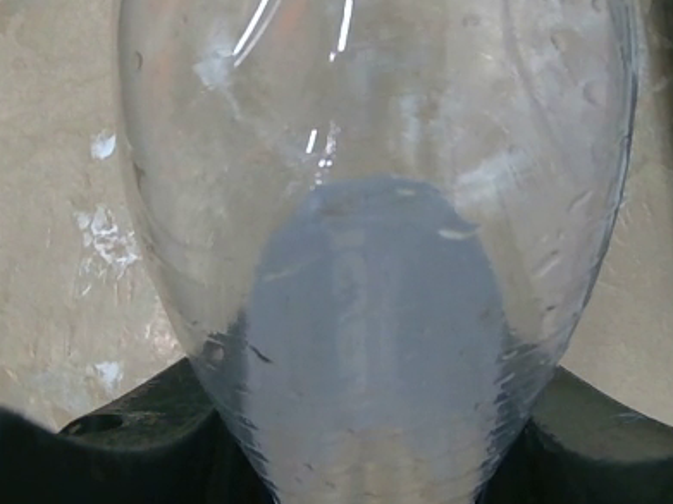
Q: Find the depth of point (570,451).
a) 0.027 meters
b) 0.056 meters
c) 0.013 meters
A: b
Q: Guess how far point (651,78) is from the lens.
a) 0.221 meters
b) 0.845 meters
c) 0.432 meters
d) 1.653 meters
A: a
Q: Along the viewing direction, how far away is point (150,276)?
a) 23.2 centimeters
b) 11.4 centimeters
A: a
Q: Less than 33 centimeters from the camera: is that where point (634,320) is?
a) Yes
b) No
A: a
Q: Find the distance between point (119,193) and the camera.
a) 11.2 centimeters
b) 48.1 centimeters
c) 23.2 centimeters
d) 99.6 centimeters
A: c
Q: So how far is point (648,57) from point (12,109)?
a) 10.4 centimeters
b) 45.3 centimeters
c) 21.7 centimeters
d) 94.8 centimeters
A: c
